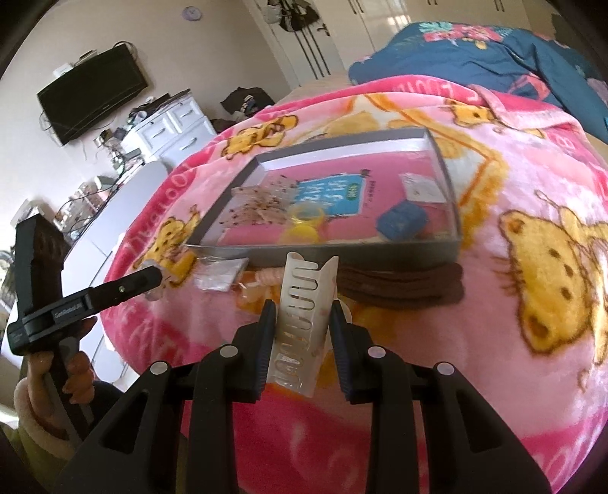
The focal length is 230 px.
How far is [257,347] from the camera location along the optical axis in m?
0.08

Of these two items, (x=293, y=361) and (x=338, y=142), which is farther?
(x=338, y=142)

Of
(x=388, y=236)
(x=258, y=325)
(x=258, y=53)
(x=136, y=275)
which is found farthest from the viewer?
(x=258, y=53)

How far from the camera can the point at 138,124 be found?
3.189 ft

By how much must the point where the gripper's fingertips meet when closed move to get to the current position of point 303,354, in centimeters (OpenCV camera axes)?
(-0.1, 1.4, -2.4)

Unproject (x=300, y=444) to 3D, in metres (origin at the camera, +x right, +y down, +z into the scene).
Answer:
(-0.002, 0.138, 0.123)

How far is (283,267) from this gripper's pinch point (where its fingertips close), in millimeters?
100

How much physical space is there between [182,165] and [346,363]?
2.122ft

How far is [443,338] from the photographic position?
0.444ft

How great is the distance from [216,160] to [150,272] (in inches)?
18.05

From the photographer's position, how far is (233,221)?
29.1 centimetres

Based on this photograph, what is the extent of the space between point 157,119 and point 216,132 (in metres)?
0.50

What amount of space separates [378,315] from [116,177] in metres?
1.54

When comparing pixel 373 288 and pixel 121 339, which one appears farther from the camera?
pixel 121 339

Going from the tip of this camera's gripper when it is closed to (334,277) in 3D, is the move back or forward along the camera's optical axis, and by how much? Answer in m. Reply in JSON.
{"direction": "back", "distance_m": 0.019}

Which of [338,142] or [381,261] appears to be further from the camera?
[338,142]

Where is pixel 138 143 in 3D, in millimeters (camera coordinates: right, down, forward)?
(-970, -635, 1026)

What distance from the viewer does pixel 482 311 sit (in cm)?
13.3

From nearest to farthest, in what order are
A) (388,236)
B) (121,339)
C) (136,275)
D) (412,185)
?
(136,275) → (388,236) → (412,185) → (121,339)

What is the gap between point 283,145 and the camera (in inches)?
19.44

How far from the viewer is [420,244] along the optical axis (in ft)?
0.51

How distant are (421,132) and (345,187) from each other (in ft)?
0.50

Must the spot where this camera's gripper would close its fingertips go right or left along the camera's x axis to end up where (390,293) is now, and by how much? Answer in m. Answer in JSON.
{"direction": "right", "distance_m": 0.067}

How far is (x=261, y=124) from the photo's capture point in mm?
620

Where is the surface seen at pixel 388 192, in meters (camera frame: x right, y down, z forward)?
(0.102, -0.068, 0.257)

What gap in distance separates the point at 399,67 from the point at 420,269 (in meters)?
0.58

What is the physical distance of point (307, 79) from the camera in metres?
2.70
